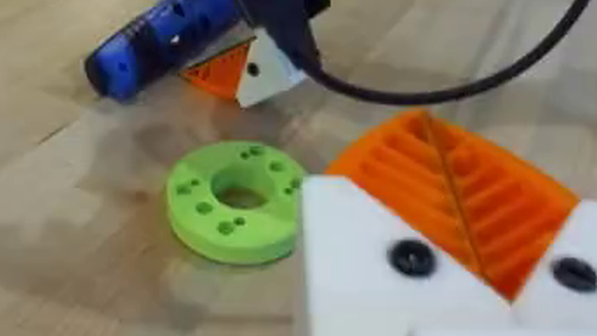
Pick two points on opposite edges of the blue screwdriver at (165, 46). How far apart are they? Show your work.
Physical size: about 4.7 cm
Edges: (146, 12), (177, 66)
Size in pixels = sqrt((177 - 146)^2 + (66 - 12)^2) = 62 px
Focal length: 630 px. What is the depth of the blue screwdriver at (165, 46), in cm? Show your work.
Depth = focal length * physical size / size in pixels = 630 * 4.7 / 62 = 47.8 cm
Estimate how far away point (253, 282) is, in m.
0.346
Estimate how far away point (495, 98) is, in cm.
52.2
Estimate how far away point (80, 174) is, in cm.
39.9
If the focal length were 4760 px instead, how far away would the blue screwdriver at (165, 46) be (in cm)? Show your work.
Depth = focal length * physical size / size in pixels = 4760 * 4.7 / 62 = 360.8 cm
